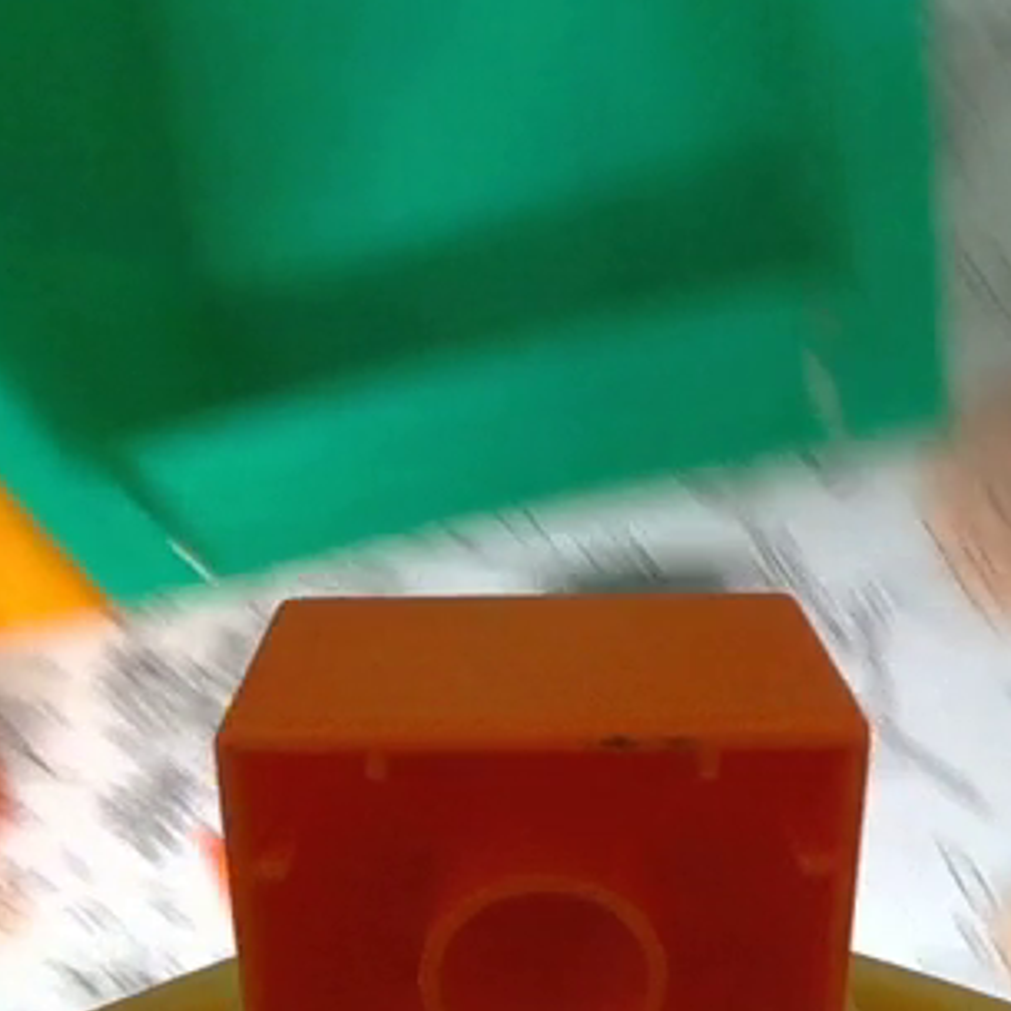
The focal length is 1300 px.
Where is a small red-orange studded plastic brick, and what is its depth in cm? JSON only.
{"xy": [541, 956], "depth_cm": 6.6}
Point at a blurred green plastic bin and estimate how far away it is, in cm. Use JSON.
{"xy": [349, 124], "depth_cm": 21.1}
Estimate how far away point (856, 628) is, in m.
0.197
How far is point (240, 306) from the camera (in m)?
0.215
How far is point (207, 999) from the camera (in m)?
0.082
